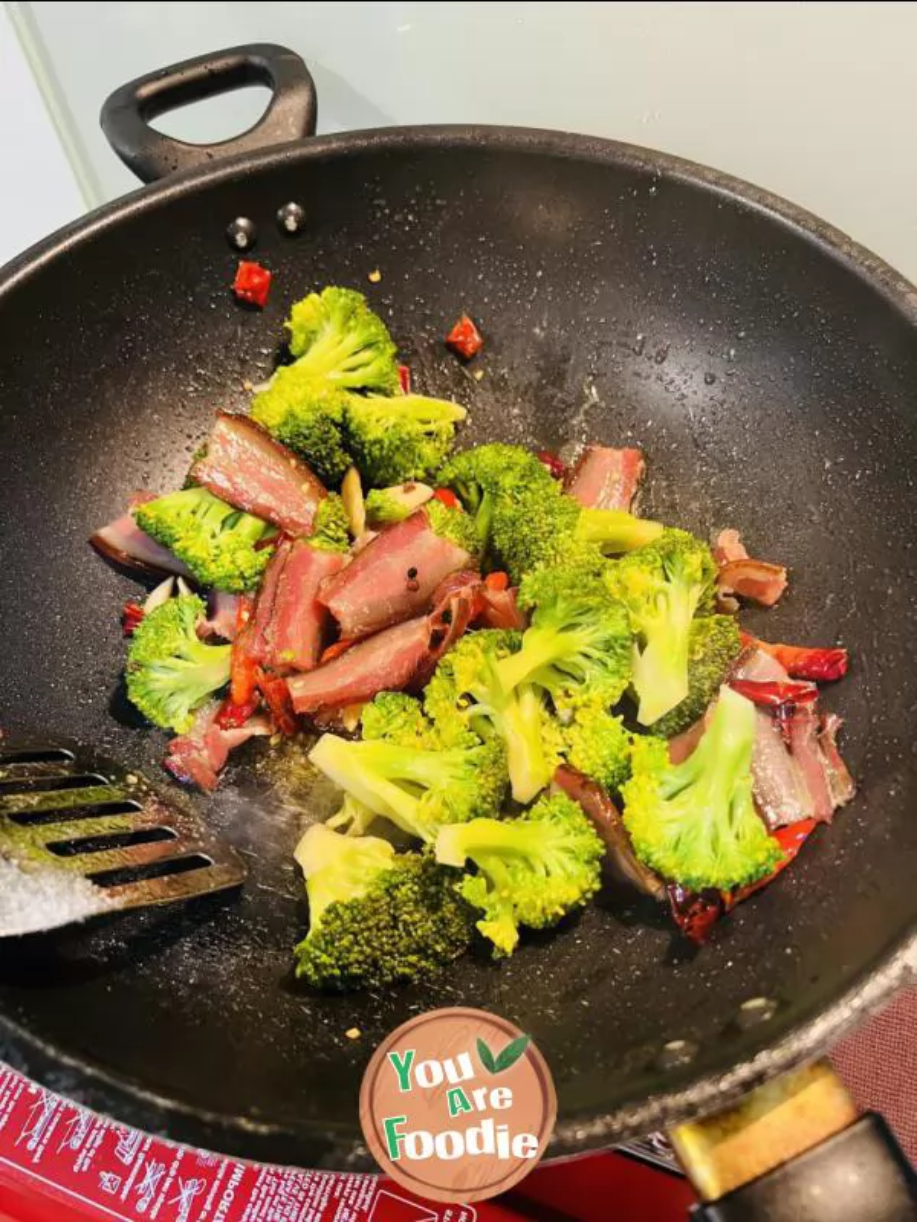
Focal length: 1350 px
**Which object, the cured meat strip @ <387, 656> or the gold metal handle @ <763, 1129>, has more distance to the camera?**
The cured meat strip.

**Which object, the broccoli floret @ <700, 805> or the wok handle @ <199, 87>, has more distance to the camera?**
The wok handle.

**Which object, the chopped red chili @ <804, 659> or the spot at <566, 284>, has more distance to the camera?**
The spot at <566, 284>.

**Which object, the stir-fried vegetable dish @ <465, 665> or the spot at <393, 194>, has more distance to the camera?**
The spot at <393, 194>.

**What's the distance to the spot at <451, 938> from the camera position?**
0.381 m.

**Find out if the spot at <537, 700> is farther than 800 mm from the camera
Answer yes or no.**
No.

